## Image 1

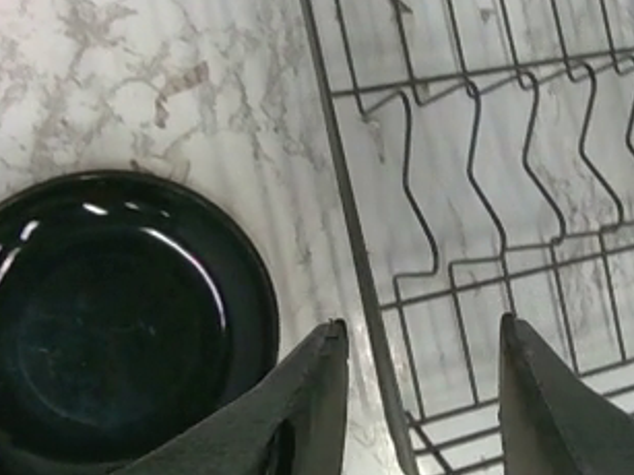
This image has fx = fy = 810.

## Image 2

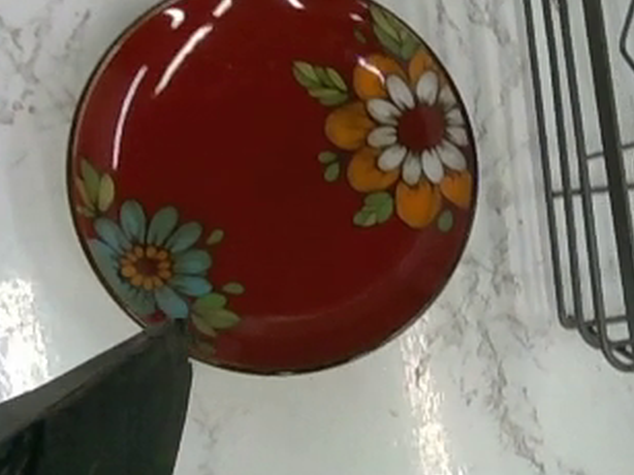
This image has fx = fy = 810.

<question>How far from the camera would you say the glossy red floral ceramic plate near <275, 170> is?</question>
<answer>about 33.5 centimetres</answer>
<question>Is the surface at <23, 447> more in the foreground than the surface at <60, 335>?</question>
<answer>yes</answer>
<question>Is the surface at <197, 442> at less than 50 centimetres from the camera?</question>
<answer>yes</answer>
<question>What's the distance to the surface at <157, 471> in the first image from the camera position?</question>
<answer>about 8.4 centimetres</answer>
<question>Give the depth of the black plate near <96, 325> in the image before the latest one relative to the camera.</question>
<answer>about 38.7 centimetres</answer>
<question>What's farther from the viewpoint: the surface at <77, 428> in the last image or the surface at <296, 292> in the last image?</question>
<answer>the surface at <296, 292> in the last image</answer>
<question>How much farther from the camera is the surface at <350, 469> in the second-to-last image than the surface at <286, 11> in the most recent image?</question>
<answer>8.4 centimetres</answer>
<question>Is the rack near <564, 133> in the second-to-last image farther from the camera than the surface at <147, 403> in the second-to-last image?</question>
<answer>yes</answer>
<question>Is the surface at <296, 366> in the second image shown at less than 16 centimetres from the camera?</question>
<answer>no</answer>
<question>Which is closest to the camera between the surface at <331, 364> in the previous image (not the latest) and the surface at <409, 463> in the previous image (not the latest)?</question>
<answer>the surface at <331, 364> in the previous image (not the latest)</answer>
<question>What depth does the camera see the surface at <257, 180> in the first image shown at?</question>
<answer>about 41.5 centimetres</answer>
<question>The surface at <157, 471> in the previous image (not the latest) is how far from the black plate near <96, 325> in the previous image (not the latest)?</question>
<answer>about 31.5 centimetres</answer>
